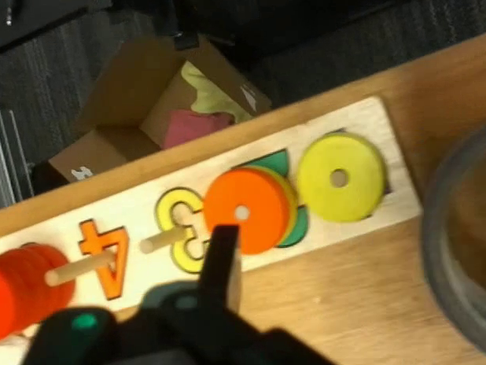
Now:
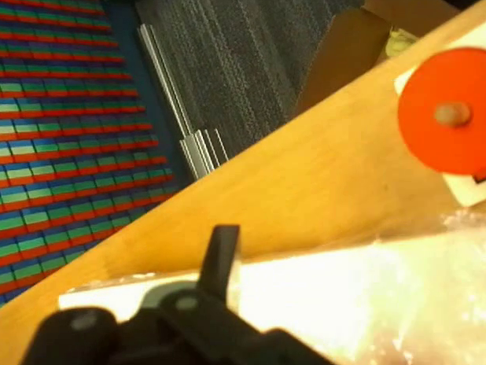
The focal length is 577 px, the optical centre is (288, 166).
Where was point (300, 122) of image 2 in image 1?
out of view
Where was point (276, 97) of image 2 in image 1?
[77, 91]
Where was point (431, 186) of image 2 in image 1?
hidden
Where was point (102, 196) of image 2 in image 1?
out of view
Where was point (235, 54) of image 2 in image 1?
[41, 40]
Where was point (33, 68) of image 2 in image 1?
out of view
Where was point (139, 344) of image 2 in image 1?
on the gripper
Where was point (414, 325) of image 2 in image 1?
out of view
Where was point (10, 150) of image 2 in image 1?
out of view
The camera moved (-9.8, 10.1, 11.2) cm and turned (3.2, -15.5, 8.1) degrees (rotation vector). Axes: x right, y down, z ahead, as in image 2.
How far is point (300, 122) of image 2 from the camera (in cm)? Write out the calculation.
Same point in image 1: out of view, so can't triangulate
Estimated depth: about 24.5 cm
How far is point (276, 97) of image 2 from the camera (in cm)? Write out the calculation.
Same point in image 1: (77, 91)
Lens distortion: small
Without the rotation = (77, 91) rotated by (-3.2, 15.5, -8.1) degrees = (236, 145)
Shift in y = 145 - 97 = 48 px
Pixels from centre = 145 - 166 = -21 px
Depth = (focal length * move down - pixels from centre * move ahead) / shift = (577 * 10.1 - (-21) * 11.2) / 48 = (5827.7 - (-235.2)) / 48 = 6062.9 / 48 = 126.3 cm
